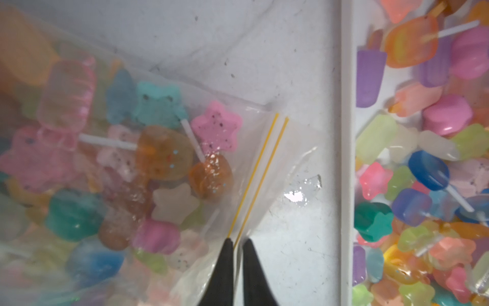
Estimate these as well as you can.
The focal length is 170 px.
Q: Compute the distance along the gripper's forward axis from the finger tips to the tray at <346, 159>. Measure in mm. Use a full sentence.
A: Moving straight along its axis, the tool tip reaches the level of the tray at <346, 159> after 24 mm.
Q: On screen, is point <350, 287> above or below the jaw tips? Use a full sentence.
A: In the photo, point <350, 287> is below the jaw tips.
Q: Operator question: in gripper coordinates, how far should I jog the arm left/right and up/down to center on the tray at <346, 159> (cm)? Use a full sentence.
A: In gripper coordinates, pointing the fingers straight at the tray at <346, 159> calls for a shift of 6.1 cm right and 3.9 cm up.
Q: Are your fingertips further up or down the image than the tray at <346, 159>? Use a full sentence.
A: In the image, the fingertips appear further down.
